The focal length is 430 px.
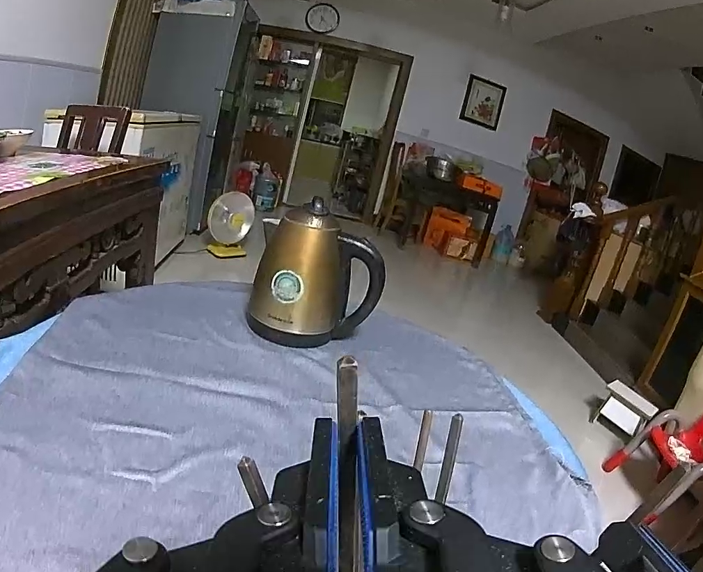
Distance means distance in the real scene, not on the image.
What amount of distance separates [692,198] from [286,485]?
415.4 cm

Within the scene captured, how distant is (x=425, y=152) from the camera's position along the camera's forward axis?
4450mm

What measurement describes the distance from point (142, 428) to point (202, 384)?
0.11 metres

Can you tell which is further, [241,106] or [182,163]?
[241,106]

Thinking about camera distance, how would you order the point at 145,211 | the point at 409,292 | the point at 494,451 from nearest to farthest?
the point at 494,451 → the point at 145,211 → the point at 409,292

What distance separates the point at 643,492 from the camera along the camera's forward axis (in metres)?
1.33

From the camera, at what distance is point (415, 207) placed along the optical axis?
4.40 meters

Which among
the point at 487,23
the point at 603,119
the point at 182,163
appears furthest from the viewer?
the point at 603,119

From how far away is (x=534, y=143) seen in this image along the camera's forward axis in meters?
4.58

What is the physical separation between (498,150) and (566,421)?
3657mm

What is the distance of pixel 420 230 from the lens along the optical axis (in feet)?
14.64

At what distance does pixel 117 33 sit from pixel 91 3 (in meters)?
0.42

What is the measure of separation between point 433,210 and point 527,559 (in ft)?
14.58

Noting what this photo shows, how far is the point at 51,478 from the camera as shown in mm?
302

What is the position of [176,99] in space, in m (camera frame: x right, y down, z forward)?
(-1.200, -1.323, 2.604)

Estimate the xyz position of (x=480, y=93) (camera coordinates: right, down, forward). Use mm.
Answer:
(1472, -2218, 4381)

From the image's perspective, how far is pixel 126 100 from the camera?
2.44 m

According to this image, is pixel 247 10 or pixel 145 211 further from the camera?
pixel 247 10

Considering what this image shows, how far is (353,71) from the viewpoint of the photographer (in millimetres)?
4486

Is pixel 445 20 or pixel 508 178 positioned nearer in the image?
pixel 445 20

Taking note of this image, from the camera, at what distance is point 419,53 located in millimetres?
4203

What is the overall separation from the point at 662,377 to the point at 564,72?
399.1 centimetres

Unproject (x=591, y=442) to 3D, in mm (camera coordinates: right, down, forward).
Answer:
(1109, 690, 1643)
